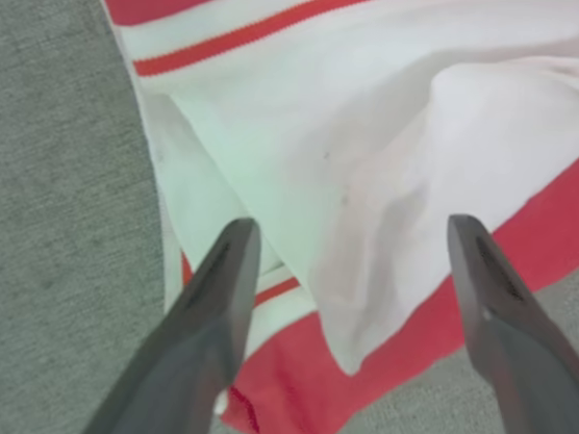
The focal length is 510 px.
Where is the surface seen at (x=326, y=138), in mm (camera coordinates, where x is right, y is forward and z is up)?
(10, 135, 21)

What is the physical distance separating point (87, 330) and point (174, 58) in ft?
0.271

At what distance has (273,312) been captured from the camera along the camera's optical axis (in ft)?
0.519

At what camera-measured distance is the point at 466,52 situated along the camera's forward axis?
13.2cm

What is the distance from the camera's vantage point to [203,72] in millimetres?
127

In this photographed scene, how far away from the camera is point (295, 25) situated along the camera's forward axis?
0.125 metres

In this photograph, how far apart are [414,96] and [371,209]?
0.033m

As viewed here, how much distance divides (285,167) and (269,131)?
1.1 cm

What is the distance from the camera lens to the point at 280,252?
146 mm

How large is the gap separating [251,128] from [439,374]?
104 millimetres

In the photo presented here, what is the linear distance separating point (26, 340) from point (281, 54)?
0.354 ft

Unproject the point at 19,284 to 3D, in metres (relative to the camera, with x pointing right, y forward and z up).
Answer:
(-0.073, 0.154, -0.018)

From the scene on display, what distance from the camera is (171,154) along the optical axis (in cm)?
13.9

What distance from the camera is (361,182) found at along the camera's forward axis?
13.8cm

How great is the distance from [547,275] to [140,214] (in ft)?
0.420

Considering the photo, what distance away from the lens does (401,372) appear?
0.563ft

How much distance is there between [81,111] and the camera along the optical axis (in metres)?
0.141

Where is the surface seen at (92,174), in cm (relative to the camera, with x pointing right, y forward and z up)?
(-5.2, 14.5, 1.2)
